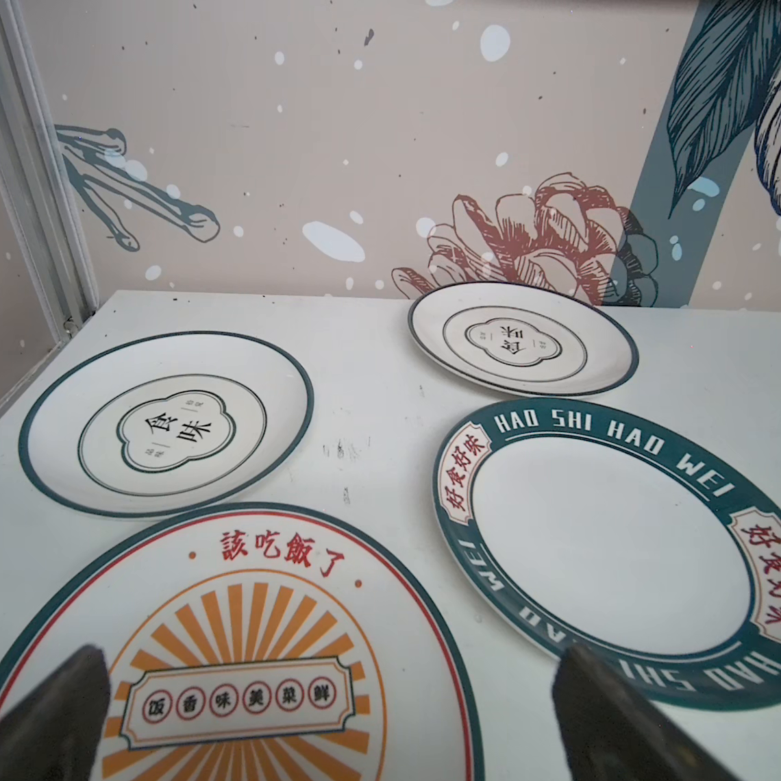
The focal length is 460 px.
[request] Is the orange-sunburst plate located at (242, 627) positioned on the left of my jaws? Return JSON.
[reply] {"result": true}
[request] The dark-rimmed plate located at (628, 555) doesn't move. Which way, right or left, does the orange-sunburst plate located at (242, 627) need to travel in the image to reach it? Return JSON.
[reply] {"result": "right"}
